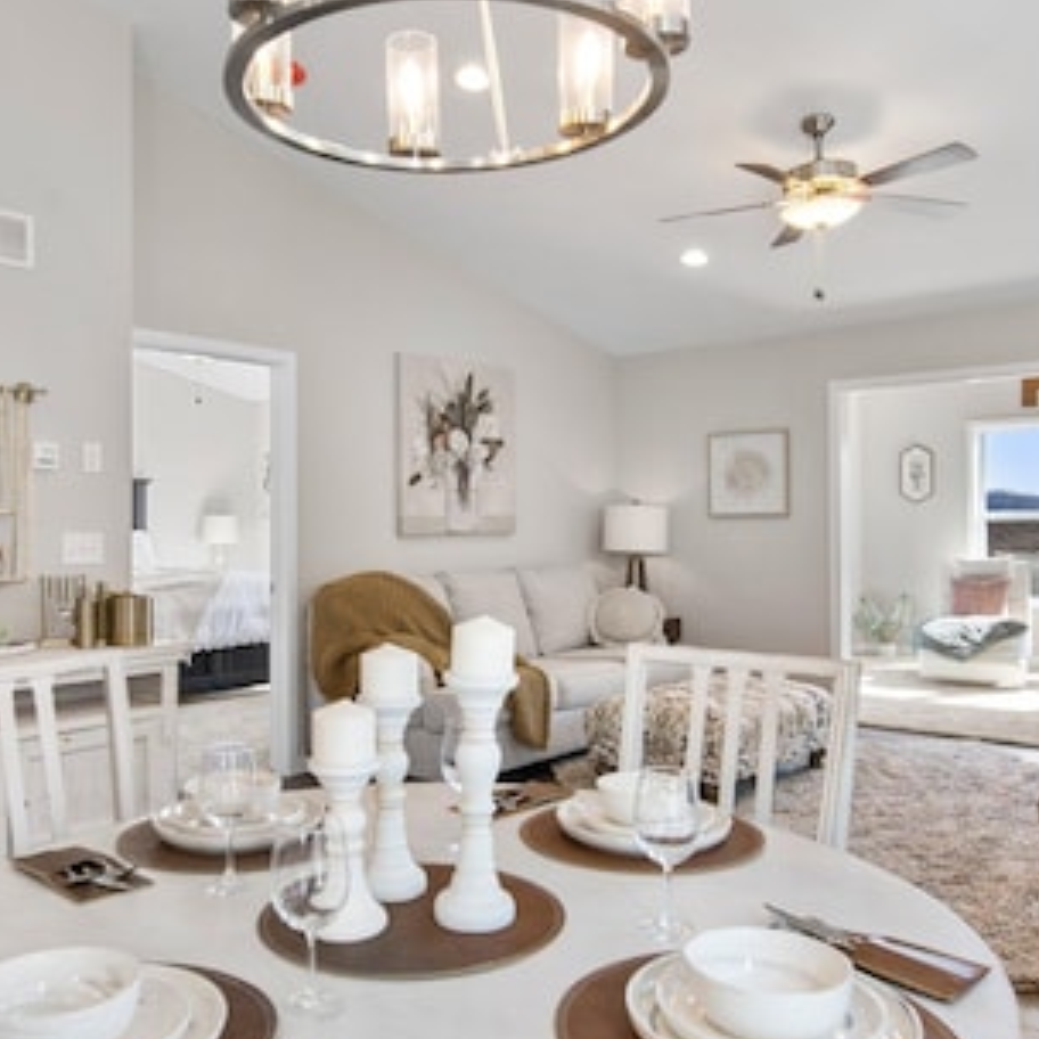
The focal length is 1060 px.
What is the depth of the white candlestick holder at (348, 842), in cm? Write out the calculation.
Edge pixels: (338, 767), (354, 945)
Physical size ≈ 21.4 cm
Size in pixels = √((354 - 338)² + (945 - 767)²) = 179 px
Distance from the camera = focal length × physical size / size in pixels = 1060 × 21.4 / 179 = 126.7 cm
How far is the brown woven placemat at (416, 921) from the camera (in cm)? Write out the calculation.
Edge pixels: (259, 941), (562, 903)
Physical size ≈ 36.5 cm
Size in pixels = √((562 - 259)² + (941 - 903)²) = 305 px
Distance from the camera = focal length × physical size / size in pixels = 1060 × 36.5 / 305 = 126.9 cm
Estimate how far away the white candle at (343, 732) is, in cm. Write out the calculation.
Edge pixels: (342, 700), (342, 771)
Physical size ≈ 8.4 cm
Size in pixels = 771 - 700 = 71 px
Distance from the camera = focal length × physical size / size in pixels = 1060 × 8.4 / 71 = 125.4 cm
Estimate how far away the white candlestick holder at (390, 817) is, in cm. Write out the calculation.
Edge pixels: (388, 700), (397, 903)
Physical size ≈ 27.1 cm
Size in pixels = √((397 - 388)² + (903 - 700)²) = 203 px
Distance from the camera = focal length × physical size / size in pixels = 1060 × 27.1 / 203 = 141.5 cm
